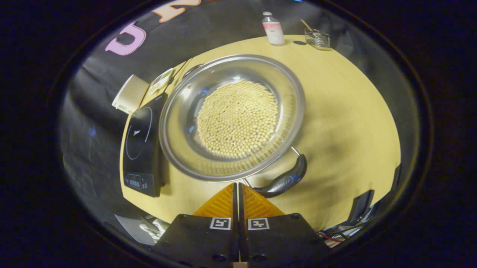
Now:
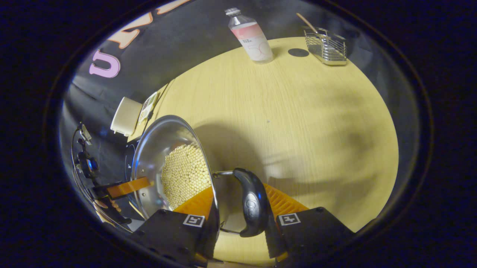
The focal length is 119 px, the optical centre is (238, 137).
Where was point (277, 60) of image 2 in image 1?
[286, 45]
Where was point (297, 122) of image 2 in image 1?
[311, 70]
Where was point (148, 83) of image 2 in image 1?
[164, 60]
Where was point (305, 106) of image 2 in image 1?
[312, 64]
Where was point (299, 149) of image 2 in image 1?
[317, 80]
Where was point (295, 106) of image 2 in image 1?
[306, 64]
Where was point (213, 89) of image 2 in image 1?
hidden
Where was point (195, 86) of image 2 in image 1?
hidden
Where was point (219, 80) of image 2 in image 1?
[247, 53]
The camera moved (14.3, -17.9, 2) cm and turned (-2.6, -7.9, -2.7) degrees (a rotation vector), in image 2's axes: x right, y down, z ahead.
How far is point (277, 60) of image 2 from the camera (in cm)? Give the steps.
Match in image 1: (286, 45)
Lens distortion: too large to triangulate
Depth by eye ≈ 22.4 cm
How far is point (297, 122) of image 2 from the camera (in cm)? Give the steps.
Match in image 1: (311, 70)
Lens distortion: too large to triangulate
Depth by eye ≈ 17.2 cm
